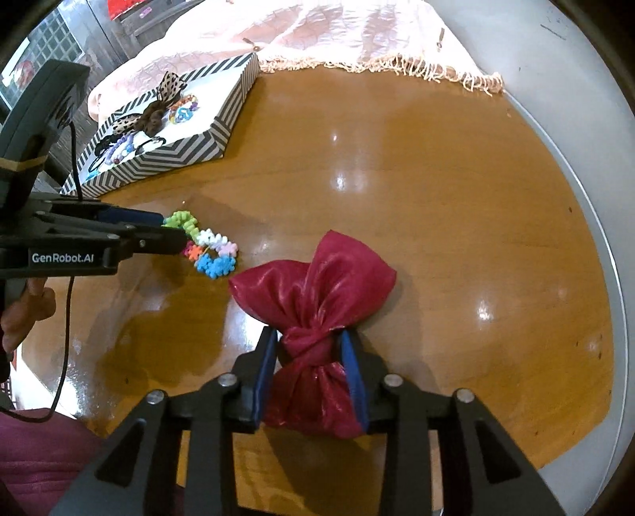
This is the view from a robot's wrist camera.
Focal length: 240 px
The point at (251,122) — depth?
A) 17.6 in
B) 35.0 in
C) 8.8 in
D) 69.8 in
C
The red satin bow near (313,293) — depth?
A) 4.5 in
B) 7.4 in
A
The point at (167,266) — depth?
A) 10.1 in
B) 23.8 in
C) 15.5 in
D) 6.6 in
D
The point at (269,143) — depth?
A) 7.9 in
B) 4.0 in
A
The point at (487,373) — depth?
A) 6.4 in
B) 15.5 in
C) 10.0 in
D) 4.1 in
D
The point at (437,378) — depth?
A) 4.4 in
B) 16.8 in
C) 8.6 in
A
